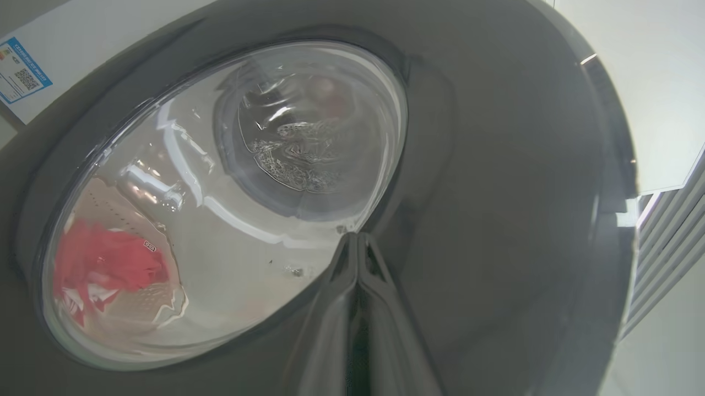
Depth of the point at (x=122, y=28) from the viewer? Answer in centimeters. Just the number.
30.8
